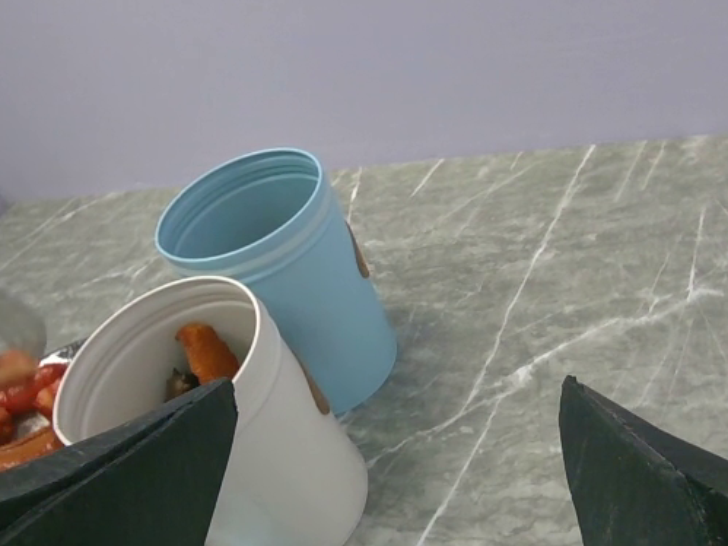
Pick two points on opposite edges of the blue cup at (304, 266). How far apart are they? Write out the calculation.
Real span ≈ 17.6 cm
Edge pixels: (203, 177), (395, 346)
Span in the image = √((395 - 203)² + (346 - 177)²) = 256 px
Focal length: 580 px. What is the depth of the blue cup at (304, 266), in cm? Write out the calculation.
Distance = focal length × real span / span in the image = 580 × 17.6 / 256 = 39.9 cm
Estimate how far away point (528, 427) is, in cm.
36.6
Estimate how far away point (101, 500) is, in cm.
8.7
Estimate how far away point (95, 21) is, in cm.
57.6
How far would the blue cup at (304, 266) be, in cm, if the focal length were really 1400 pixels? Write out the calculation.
Distance = focal length × real span / span in the image = 1400 × 17.6 / 256 = 96.3 cm
